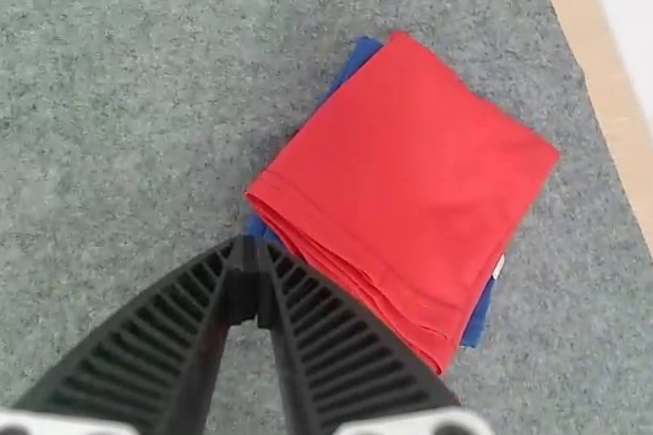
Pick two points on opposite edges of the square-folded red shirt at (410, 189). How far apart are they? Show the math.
True size ~ 14.3 cm
Opposite edges: (316, 112), (497, 260)
Size in pixels = sqrt((497 - 316)**2 + (260 - 112)**2) = 234 px
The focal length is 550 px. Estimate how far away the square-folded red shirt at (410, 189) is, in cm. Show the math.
Depth = focal length * true size / size in pixels = 550 * 14.3 / 234 = 33.6 cm
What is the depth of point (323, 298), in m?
0.112
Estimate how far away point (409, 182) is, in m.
0.338
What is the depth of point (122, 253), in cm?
32.4
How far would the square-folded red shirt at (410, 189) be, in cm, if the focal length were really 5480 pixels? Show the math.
Depth = focal length * true size / size in pixels = 5480 * 14.3 / 234 = 334.9 cm
